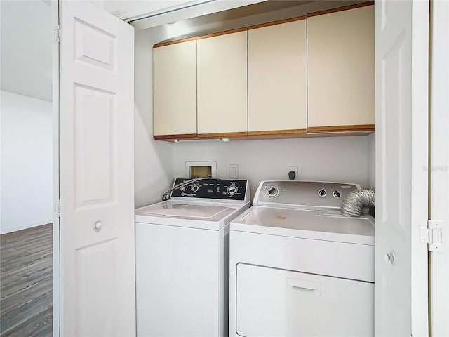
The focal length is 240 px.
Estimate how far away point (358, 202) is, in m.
1.497
